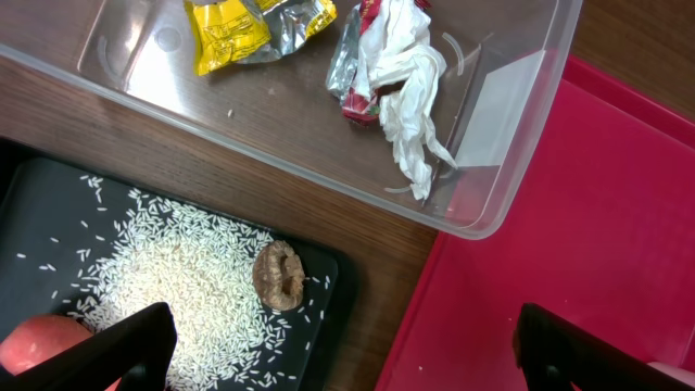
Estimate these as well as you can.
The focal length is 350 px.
If the red tray at 588,254 were knocked straight sideways toward the farther of the photo's left and right edges, which edge would it head for, left or right?

left

Suppose the yellow wrapper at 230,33 and a cup placed at the exact middle of the image trade positions. Which way does the cup travel, left or right?

left

Placing a thin print of this photo face up on a lightbox and looking down, which side would the red tray at 588,254 appear on: left or right?

right

Which direction in the camera image, right or left, would you advise sending the gripper so it ends up nearer the yellow wrapper?

left

